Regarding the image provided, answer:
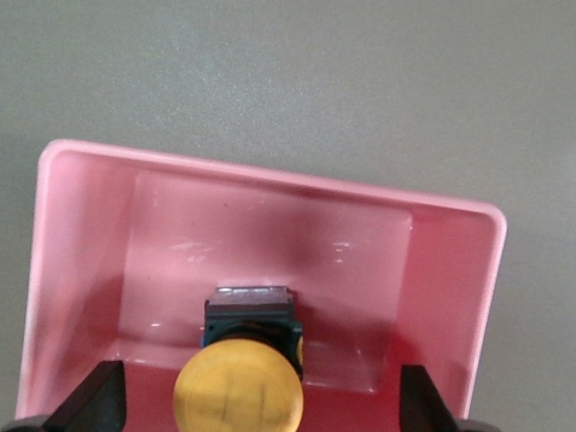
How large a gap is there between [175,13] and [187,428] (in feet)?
0.542

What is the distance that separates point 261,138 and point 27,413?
13.4cm

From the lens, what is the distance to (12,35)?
20.2 cm

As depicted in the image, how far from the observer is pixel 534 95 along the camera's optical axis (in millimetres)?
211

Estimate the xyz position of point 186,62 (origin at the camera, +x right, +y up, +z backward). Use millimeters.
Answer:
(-45, 68, -205)

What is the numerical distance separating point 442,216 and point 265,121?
0.087m

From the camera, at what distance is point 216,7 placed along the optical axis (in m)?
0.202

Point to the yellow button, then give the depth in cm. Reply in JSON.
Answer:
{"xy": [238, 404], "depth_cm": 13.9}

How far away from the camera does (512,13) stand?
0.206m

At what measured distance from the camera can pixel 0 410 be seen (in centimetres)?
22.2

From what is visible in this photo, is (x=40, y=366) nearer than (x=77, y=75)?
Yes

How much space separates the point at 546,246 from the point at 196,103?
17.7 centimetres

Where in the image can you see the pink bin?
[271,184]

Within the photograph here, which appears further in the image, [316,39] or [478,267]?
[316,39]

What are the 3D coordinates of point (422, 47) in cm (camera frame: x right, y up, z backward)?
(6.0, 7.6, -20.7)

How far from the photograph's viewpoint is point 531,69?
209mm

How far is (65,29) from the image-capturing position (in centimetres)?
20.2

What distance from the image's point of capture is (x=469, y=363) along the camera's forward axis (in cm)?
15.6

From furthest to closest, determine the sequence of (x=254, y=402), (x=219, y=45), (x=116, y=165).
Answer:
(x=219, y=45) > (x=116, y=165) > (x=254, y=402)
